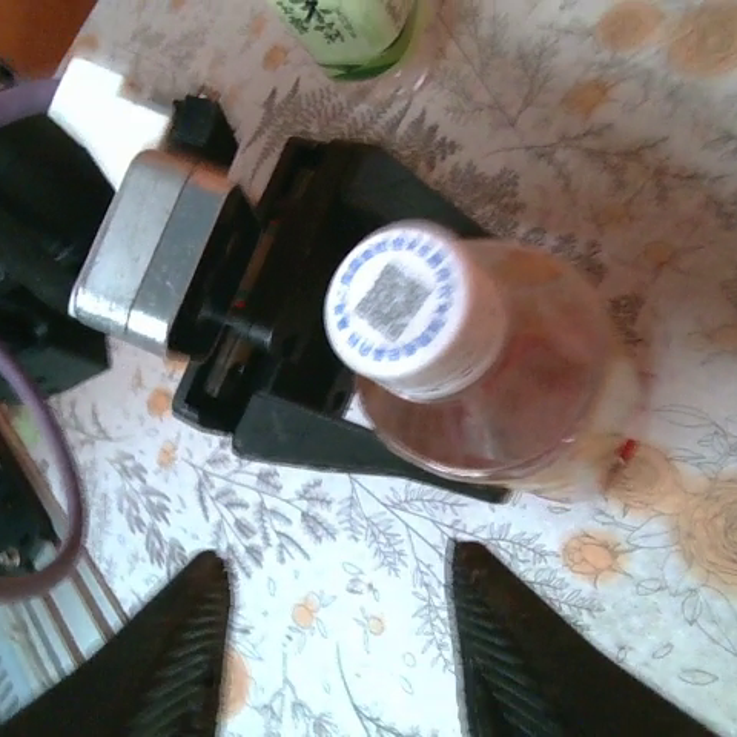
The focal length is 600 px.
[request] How far do you reckon the white cap at column 415, row 315 is from the green bottle at column 358, row 39?
(1) 12.7 cm (2) 24.9 cm
[reply] 2
